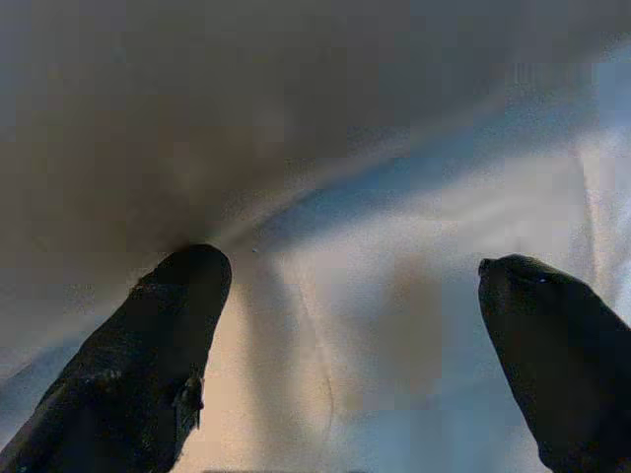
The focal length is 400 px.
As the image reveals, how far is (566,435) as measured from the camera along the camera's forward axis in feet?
0.227

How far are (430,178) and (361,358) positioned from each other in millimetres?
60

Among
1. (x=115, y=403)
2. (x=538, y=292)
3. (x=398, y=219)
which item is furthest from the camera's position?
(x=398, y=219)

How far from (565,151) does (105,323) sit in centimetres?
13.5

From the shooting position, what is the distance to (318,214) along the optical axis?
0.403ft

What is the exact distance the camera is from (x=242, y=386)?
0.410 ft

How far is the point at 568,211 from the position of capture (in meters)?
0.127

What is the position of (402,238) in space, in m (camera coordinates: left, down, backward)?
(-0.025, 0.000, -0.124)

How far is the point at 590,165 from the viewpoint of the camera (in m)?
0.129

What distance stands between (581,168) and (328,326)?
9.4cm

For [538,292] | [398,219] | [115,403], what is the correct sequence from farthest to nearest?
[398,219] → [538,292] → [115,403]

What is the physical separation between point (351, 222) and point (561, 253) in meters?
0.067

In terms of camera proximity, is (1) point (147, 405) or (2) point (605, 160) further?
(2) point (605, 160)

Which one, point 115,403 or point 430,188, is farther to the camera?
point 430,188

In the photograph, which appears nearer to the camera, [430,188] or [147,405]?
[147,405]

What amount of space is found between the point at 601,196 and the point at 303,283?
99 millimetres

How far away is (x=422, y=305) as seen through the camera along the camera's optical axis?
0.125 metres

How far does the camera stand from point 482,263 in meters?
0.104

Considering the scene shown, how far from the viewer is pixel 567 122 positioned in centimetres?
12.9

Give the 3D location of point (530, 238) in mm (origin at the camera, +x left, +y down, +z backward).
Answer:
(-66, 0, -126)

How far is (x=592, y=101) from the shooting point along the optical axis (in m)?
0.129

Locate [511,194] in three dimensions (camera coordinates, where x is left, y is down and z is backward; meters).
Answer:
(-0.059, -0.014, -0.126)

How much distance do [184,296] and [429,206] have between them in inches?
3.12
